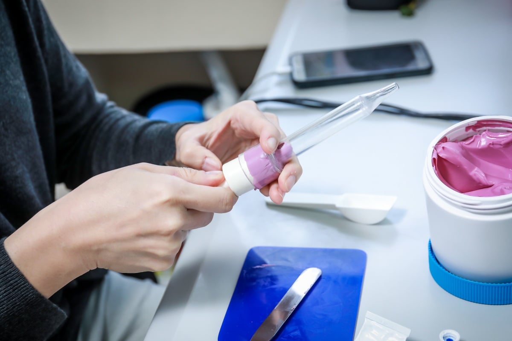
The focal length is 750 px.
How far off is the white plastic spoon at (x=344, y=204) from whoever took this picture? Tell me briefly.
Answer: The white plastic spoon at (x=344, y=204) lies at roughly 60.7 cm from the camera.
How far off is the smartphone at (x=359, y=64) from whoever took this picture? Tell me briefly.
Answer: The smartphone at (x=359, y=64) lies at roughly 78.2 cm from the camera.
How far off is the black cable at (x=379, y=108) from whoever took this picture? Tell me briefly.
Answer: The black cable at (x=379, y=108) lies at roughly 72.3 cm from the camera.
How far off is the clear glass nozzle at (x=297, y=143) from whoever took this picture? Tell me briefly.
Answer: The clear glass nozzle at (x=297, y=143) lies at roughly 59.8 cm from the camera.
